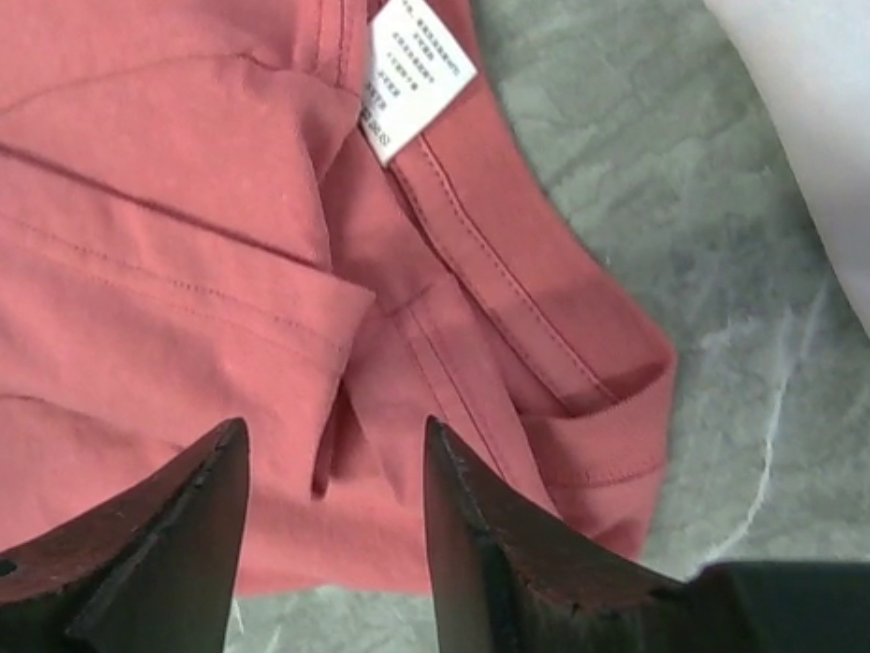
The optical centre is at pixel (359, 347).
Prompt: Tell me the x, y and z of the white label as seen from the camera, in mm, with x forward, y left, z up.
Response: 161, -14, 62

